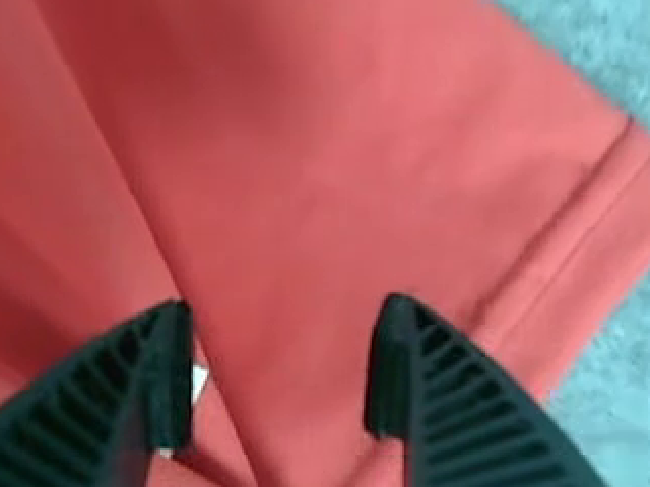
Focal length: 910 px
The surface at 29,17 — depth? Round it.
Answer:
17 cm
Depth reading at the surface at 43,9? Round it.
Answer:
17 cm
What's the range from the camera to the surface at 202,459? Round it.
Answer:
18 cm
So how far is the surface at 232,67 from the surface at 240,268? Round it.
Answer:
4 cm
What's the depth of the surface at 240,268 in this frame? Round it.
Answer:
18 cm
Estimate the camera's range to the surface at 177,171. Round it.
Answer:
18 cm
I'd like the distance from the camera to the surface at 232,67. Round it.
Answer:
18 cm
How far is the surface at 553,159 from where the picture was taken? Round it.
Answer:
19 cm
